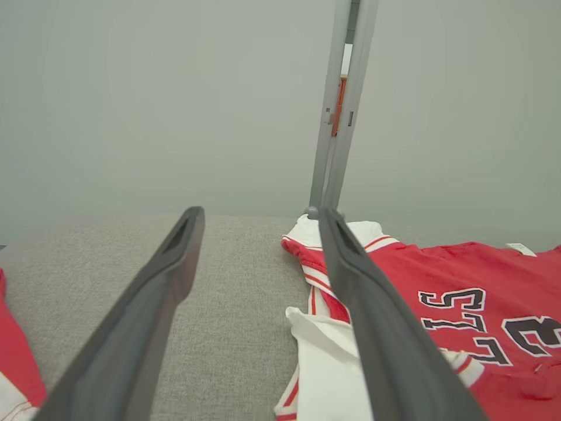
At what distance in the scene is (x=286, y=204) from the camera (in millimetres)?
797

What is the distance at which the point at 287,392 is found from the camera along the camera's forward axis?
0.214 m

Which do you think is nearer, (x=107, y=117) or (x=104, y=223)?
(x=104, y=223)

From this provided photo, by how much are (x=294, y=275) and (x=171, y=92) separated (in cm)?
53.6

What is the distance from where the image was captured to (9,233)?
0.750 m

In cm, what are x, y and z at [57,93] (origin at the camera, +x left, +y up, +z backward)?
(52.2, 27.5, -60.3)

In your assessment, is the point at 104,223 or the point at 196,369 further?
the point at 104,223

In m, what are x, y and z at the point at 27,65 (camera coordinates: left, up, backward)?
(0.574, 0.331, -0.567)

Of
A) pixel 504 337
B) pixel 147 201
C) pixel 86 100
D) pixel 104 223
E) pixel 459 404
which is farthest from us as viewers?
pixel 147 201

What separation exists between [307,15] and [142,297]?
69.4 cm

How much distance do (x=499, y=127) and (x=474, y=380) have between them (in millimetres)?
726

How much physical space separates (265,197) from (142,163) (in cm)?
33.4

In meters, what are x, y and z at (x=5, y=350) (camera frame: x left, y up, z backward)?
(0.211, -0.109, -0.195)

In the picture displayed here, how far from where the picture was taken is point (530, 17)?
24.65 inches

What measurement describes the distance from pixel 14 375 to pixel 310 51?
0.700 meters

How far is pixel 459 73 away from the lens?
2.190 ft

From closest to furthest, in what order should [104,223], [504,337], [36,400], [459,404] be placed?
1. [459,404]
2. [36,400]
3. [504,337]
4. [104,223]

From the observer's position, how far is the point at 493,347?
265 mm

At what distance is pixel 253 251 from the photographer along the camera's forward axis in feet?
1.202

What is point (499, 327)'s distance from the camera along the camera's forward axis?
0.943 ft

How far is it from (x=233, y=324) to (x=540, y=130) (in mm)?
896

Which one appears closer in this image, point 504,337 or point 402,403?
point 402,403

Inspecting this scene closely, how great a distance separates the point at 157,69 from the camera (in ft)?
2.002
